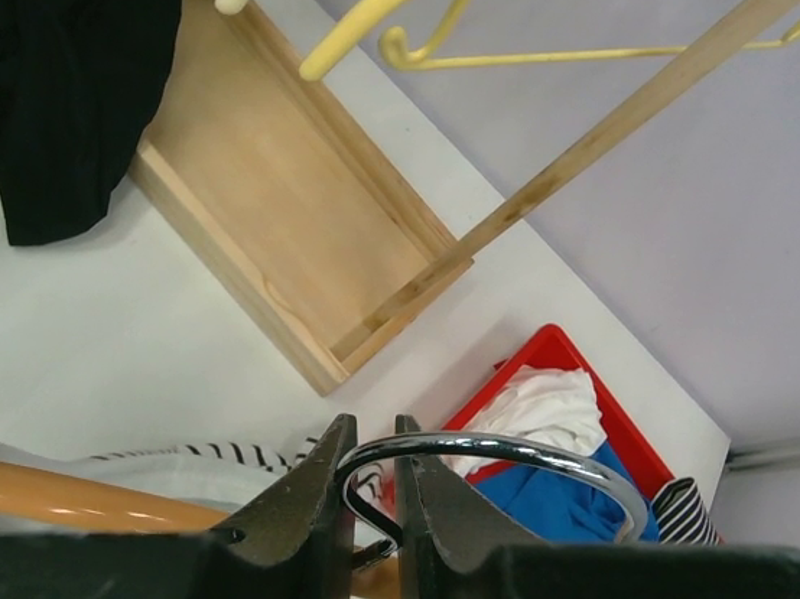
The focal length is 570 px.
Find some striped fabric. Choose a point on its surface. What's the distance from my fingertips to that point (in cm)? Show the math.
Where the fingertips would meet: pixel (375, 420), depth ≈ 14.9 cm
Striped fabric: pixel (680, 511), depth ≈ 62.5 cm
Ahead = object depth − fingertip depth = 62.5 − 14.9 = 47.6 cm
Right of the fingertips ≈ 32.8 cm
Down from the fingertips ≈ 16.7 cm
Straight-line distance = √(ahead² + right² + down²) = √(47.6² + 32.8² + 16.7²) = 60.2 cm
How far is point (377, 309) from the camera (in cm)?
59.4
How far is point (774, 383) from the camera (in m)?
0.76
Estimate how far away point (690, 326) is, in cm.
77.6
